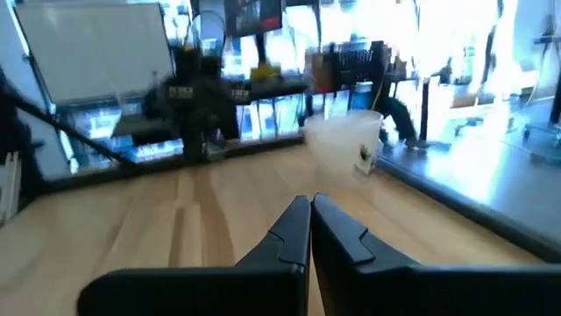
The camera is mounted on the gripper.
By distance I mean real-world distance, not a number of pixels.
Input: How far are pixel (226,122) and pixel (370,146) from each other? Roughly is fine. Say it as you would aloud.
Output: sixty-nine centimetres
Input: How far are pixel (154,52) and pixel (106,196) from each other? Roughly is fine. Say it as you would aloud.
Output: two hundred fifty-six centimetres
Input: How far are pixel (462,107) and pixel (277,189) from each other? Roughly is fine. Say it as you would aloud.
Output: four hundred thirty-six centimetres
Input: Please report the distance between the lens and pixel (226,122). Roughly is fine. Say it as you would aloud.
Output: one hundred seven centimetres
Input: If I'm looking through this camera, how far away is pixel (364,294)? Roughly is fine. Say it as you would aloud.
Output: five centimetres
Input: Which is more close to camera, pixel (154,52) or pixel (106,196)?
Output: pixel (106,196)
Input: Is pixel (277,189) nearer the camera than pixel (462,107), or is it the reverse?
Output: pixel (277,189)
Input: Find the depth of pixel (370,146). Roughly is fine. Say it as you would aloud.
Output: fifty-one centimetres
